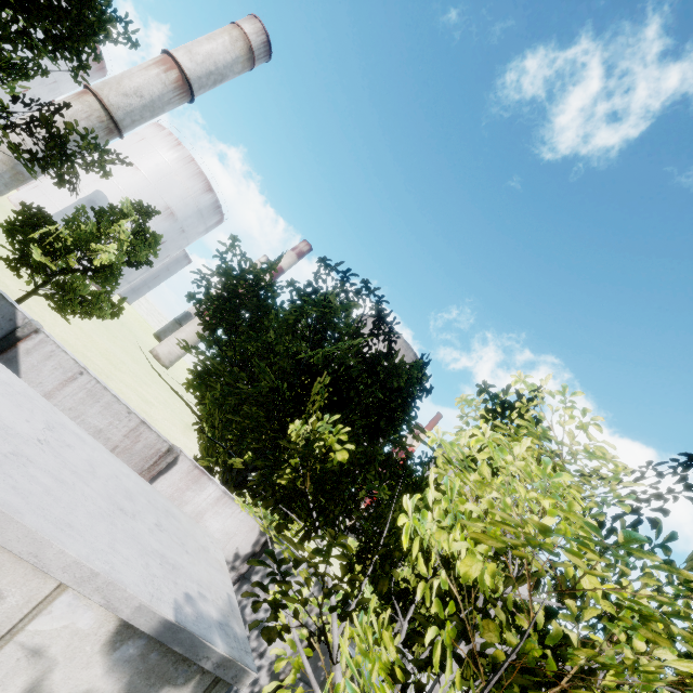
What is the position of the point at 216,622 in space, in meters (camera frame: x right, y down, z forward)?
(-1.28, 2.70, 3.40)

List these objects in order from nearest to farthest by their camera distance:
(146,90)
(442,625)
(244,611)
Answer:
(442,625) < (244,611) < (146,90)

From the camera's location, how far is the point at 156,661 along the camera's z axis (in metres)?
2.94

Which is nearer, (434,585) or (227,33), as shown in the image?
(434,585)

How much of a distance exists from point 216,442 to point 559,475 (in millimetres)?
6482

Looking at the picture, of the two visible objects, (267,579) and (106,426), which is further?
(267,579)

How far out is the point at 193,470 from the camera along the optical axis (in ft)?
21.4

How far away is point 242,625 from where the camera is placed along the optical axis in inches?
149

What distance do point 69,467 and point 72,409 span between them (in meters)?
2.61

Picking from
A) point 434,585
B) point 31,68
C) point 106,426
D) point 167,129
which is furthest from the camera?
point 167,129

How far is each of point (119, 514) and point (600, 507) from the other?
4729mm

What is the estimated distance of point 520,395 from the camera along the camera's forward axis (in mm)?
4223

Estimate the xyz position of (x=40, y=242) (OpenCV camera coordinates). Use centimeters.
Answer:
(-1052, -360, 1192)

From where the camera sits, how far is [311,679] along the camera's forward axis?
3896 millimetres

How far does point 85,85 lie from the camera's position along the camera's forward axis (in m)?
40.6

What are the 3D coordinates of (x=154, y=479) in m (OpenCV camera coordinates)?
(-3.45, 2.38, 6.22)

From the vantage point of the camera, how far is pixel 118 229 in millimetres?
13094

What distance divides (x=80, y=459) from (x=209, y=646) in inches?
89.3

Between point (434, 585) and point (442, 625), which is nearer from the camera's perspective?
point (434, 585)

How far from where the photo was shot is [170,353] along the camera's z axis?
63500 mm

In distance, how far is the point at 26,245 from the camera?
1166cm

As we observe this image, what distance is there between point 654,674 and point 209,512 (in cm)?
667

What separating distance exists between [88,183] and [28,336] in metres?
88.4
